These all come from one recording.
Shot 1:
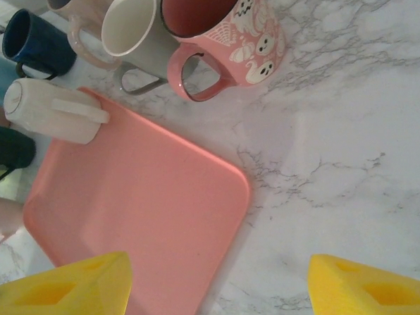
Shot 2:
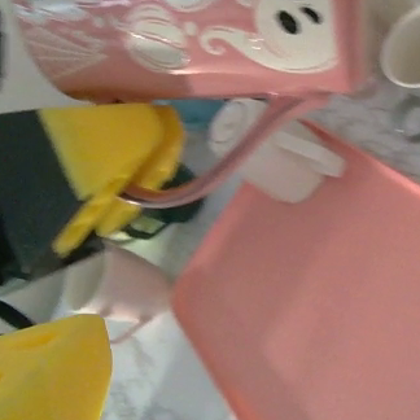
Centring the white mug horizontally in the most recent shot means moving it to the left.
